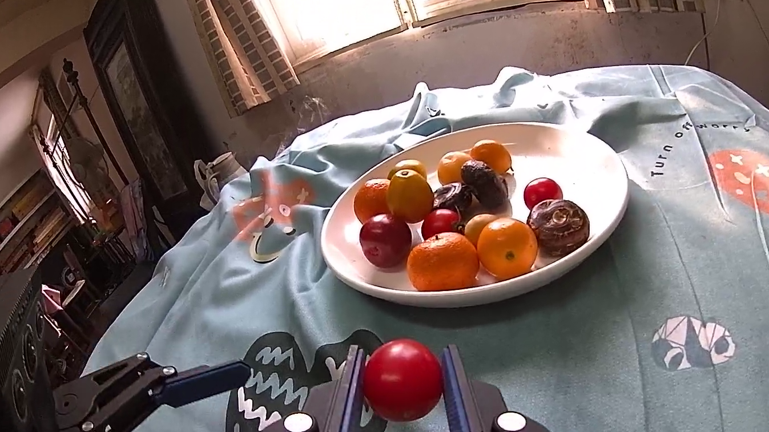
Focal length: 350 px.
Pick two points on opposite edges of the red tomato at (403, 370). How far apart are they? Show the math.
True size ≈ 3.0 cm
Opposite edges: (403, 338), (403, 422)
Size in the image = 422 - 338 = 84 px
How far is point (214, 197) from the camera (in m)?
1.027
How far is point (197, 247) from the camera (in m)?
0.416
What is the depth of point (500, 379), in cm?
17.3
